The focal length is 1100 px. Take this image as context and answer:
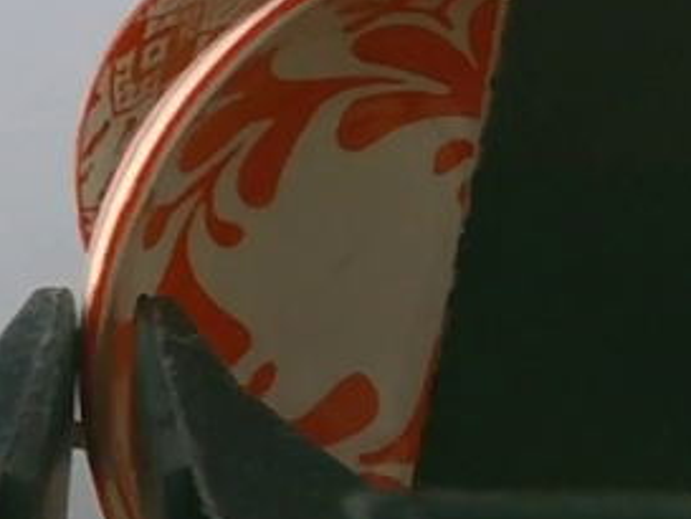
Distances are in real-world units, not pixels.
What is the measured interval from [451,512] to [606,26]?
81 millimetres

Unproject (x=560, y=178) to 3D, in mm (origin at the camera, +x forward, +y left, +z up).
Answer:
(113, -20, 8)

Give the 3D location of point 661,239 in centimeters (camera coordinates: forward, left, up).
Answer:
(11.8, -3.1, 0.2)

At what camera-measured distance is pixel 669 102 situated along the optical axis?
0.11 metres

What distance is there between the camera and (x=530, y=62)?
10.8 centimetres

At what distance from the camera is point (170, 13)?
218mm

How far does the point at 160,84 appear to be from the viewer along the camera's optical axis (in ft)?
0.72

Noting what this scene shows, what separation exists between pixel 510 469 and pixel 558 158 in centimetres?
3.5

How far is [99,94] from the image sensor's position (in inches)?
8.81

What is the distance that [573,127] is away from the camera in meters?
0.11

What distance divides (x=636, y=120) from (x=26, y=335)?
0.07 m

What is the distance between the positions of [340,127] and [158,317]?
0.163ft

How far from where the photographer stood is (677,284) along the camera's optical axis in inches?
4.72

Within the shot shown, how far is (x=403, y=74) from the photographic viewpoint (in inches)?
6.38

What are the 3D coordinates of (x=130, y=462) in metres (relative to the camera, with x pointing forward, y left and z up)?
(0.131, 0.026, -0.024)

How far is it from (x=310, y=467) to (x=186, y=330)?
0.04 metres

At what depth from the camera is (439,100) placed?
0.17m

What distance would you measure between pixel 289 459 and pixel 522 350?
39 mm
